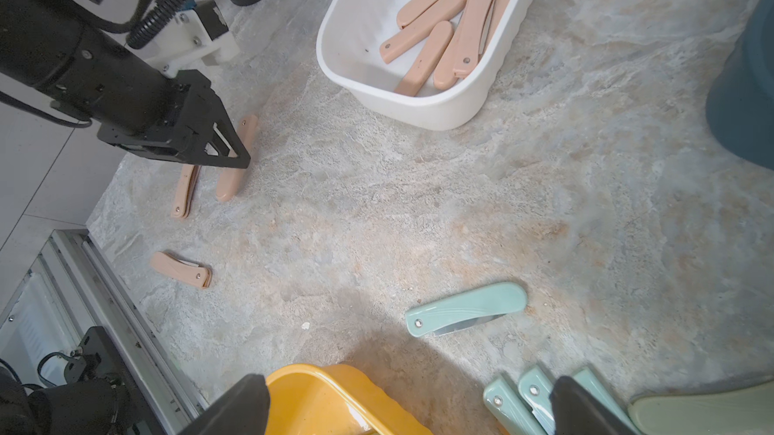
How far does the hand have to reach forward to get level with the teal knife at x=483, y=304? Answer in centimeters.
I'd say 11.7 centimeters.
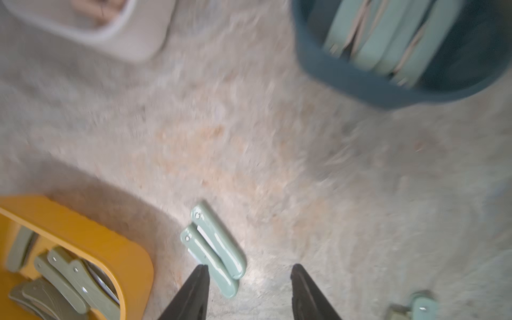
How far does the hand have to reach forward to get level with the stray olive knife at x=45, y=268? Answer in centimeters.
I'd say 9.8 centimeters.
